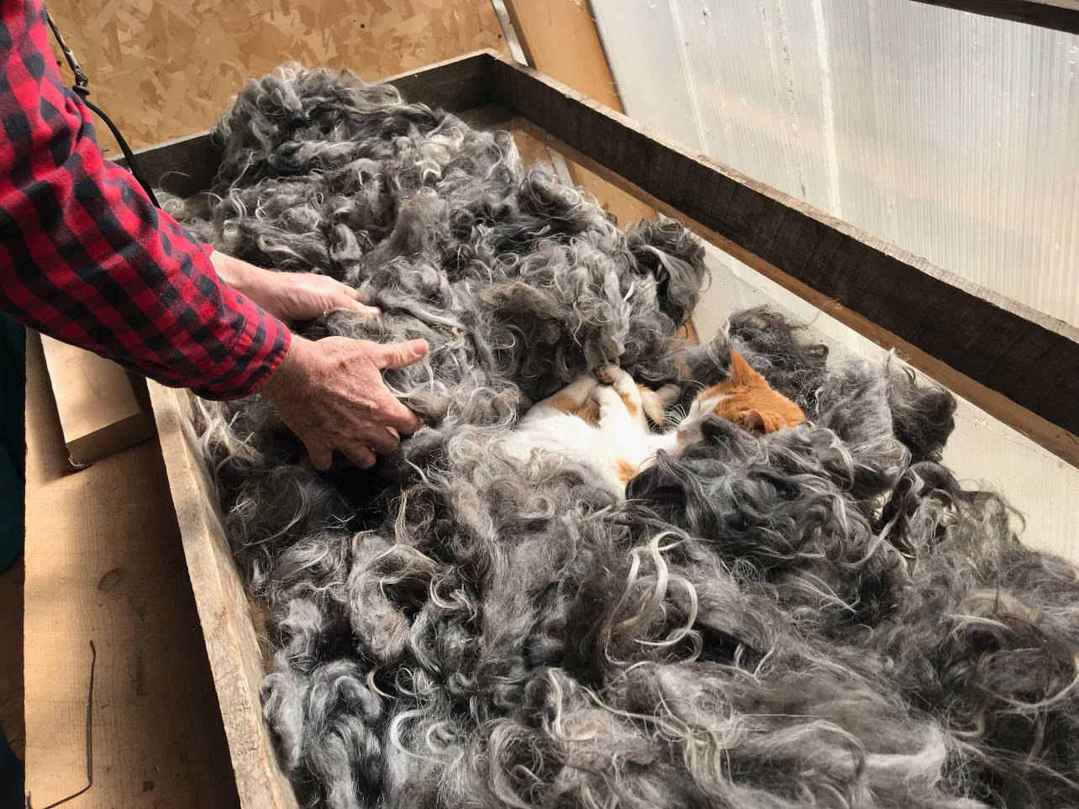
(1) Find the true width of the black cord at pixel x=86, y=93.
Solution: Approx. 0.006 m.
(2) Say the depth of the orange and white cat at pixel x=626, y=425.
Solution: Approx. 0.905 m.
(3) How wide does the orange and white cat at pixel x=626, y=425 measure?
Solution: Approx. 0.116 m.
(4) Not the length, the width: how wide is the wooden beam at pixel x=94, y=402?
Solution: Approx. 0.086 m.
(5) Which is nearer in depth, the wooden beam at pixel x=94, y=402 or the wooden plank at pixel x=417, y=86?
Solution: The wooden beam.
